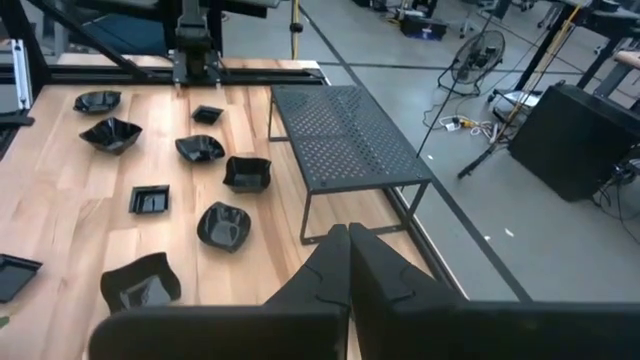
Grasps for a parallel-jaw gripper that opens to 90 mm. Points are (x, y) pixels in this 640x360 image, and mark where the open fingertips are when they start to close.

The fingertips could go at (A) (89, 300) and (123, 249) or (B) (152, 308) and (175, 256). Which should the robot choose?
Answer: B

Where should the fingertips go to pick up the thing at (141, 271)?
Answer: [[145, 307], [169, 257]]

